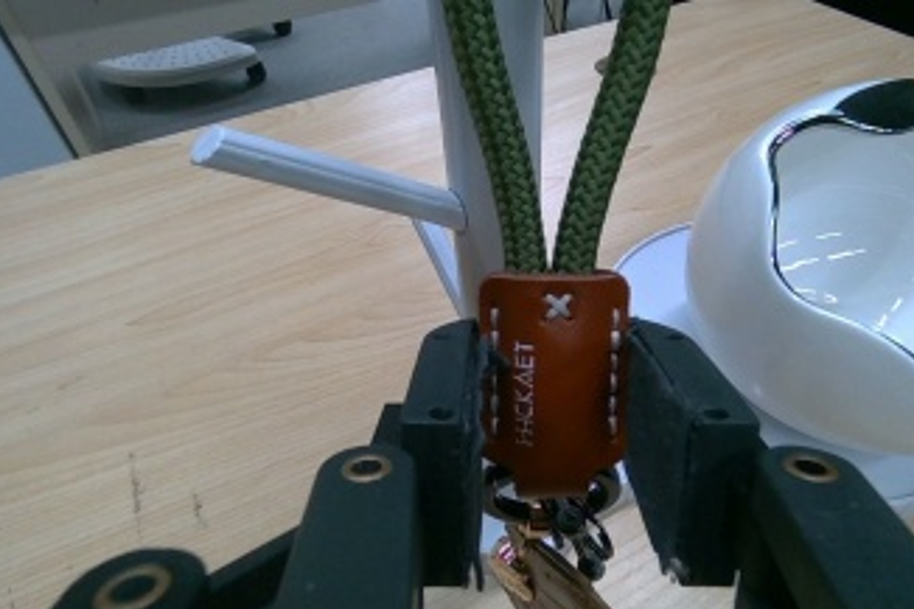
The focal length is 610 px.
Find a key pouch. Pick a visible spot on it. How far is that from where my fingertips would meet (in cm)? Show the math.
Where the fingertips would meet: at (546, 371), depth ≈ 11.2 cm
Key pouch: at (550, 315), depth ≈ 9.5 cm
Forward = object depth - fingertip depth = 9.5 - 11.2 = -1.7 cm
Right of the fingertips ≈ -0.1 cm
Down from the fingertips ≈ -1.0 cm
Total distance = √(forward² + right² + down²) = √((-1.7)² + (-0.1)² + (-1.0)²) = 2.0 cm
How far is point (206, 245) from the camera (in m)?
0.34
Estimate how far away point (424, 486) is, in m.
0.08
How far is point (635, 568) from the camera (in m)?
0.21
